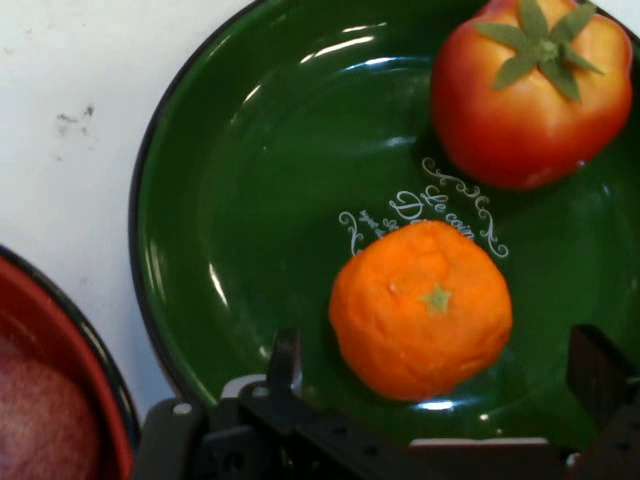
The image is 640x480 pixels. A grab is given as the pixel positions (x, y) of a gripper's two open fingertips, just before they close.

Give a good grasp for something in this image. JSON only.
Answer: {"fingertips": [[319, 260], [514, 382]]}

